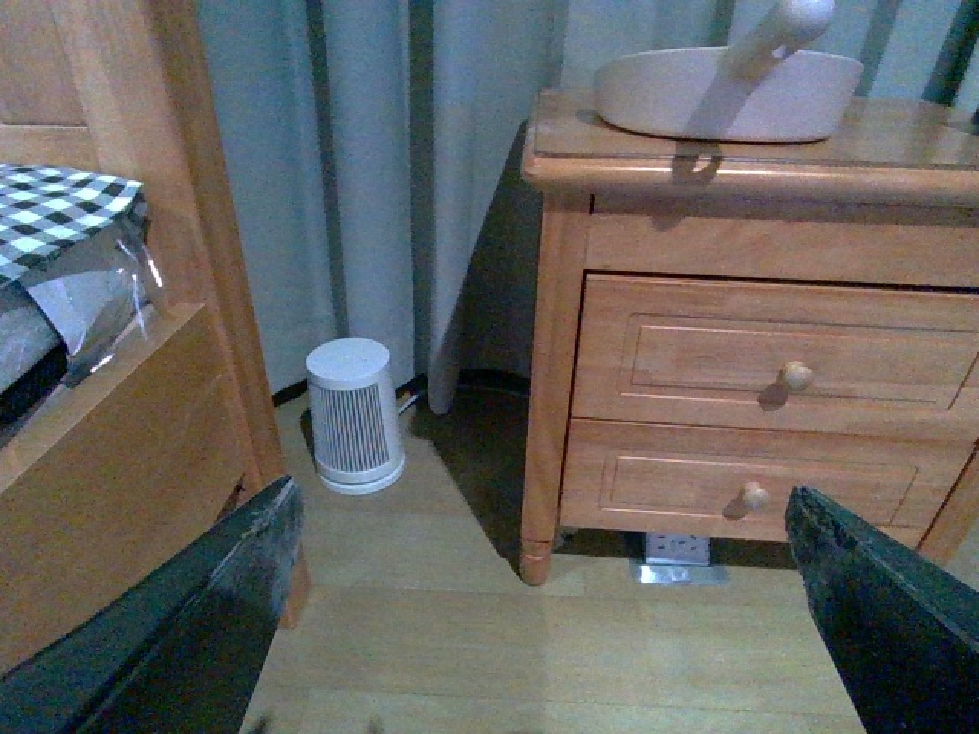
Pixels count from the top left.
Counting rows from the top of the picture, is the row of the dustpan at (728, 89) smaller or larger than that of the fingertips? smaller
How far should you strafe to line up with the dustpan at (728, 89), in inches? right by 6.6 in
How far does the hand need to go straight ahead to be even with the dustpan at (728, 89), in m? 0.410 m
